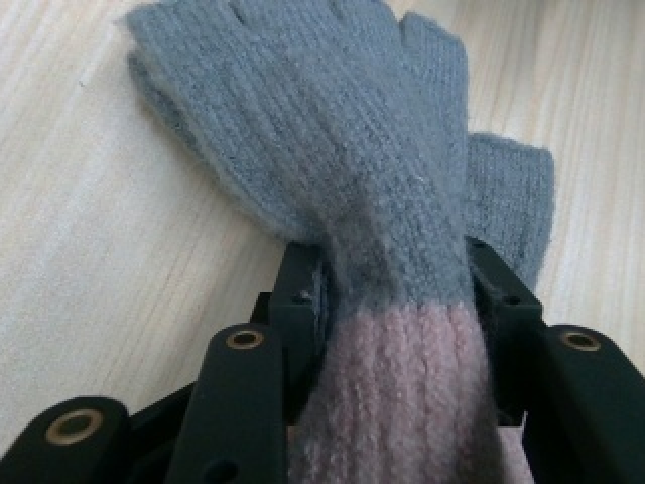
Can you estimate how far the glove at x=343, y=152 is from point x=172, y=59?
4.4 centimetres

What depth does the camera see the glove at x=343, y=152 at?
8.5 centimetres

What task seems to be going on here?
Gripping knitted gloves, perhaps to pick them up or put them down

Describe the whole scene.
A black gripper with brass-colored rings at its joints is closed around soft, ribbed knitwear that is gray in one part and pink in another. Beneath it is a pale surface with a wood-grain look.

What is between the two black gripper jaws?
Knitted gloves

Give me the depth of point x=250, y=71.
9.5 centimetres

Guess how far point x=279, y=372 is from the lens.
6.4 centimetres

